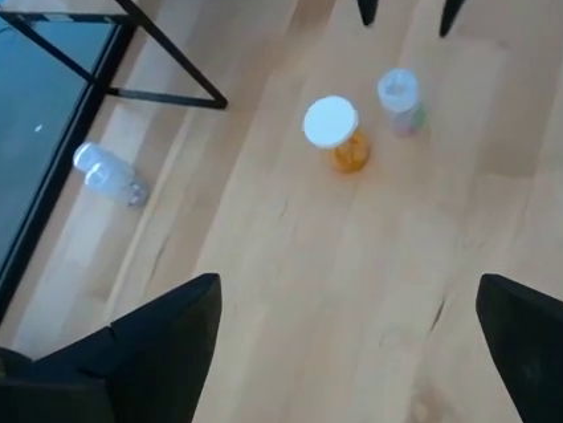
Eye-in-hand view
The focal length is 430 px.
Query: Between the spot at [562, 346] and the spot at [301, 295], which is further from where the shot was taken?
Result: The spot at [301, 295]
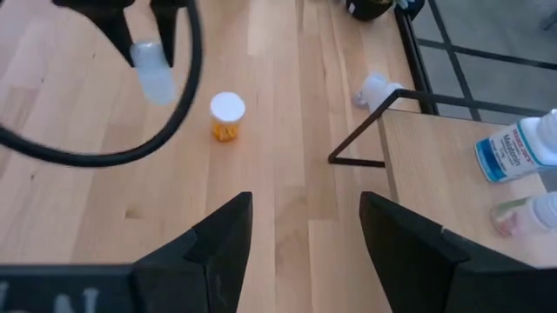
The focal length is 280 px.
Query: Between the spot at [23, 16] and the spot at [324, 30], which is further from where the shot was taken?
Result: The spot at [324, 30]
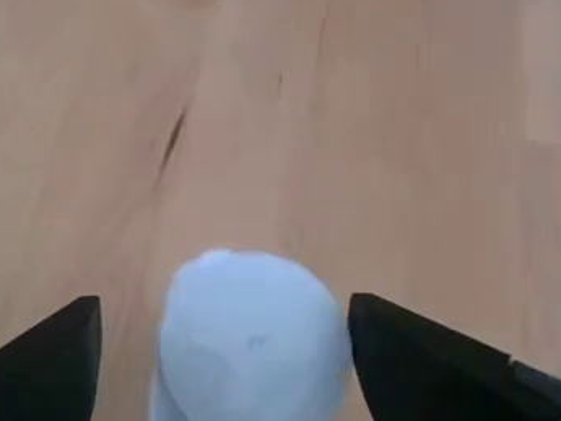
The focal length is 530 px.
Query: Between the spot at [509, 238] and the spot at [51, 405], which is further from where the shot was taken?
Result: The spot at [509, 238]
